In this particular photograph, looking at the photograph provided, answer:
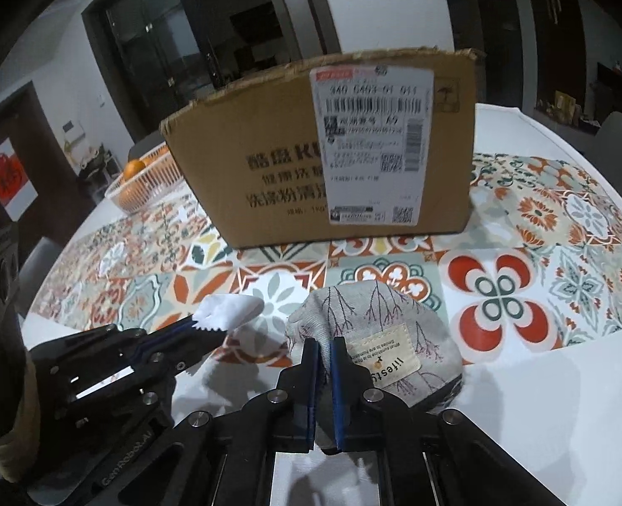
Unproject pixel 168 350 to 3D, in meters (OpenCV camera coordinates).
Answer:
(-0.071, 0.046, 0.106)

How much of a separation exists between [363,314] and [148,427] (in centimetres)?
10.7

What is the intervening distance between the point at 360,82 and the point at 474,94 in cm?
7.2

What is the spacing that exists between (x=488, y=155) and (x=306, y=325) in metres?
0.343

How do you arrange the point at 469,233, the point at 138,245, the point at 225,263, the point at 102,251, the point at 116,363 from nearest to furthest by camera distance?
the point at 116,363
the point at 469,233
the point at 225,263
the point at 138,245
the point at 102,251

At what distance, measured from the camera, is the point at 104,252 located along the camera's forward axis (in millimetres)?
401

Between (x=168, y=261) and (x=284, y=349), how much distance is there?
210 mm

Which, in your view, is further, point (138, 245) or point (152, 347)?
point (138, 245)

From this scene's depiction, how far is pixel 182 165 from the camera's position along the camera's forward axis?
186 mm

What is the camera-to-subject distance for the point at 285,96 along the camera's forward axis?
140mm

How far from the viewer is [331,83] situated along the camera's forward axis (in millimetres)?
130

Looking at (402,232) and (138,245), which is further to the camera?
(138,245)

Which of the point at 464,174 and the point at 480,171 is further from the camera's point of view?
the point at 480,171

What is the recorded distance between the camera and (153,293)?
25.6 cm

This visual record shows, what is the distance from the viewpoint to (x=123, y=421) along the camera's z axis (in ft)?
0.199

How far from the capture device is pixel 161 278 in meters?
0.271

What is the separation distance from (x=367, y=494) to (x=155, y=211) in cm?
51.8

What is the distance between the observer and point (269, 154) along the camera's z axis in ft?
0.567

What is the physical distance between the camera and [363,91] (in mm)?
130

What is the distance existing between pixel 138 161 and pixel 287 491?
667mm

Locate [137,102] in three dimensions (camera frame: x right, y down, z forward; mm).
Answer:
(-1276, -1138, 1336)

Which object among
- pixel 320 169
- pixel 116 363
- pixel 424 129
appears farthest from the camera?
pixel 320 169

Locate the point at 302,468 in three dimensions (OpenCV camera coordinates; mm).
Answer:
(-6, 123, 110)
